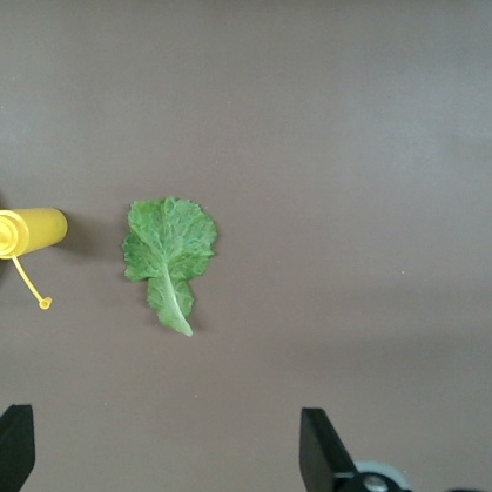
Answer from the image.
Input: How far away from the fingertips is the lettuce?
[1] 14.5 cm [2] 40.1 cm [3] 20.4 cm [4] 28.6 cm
Output: 2
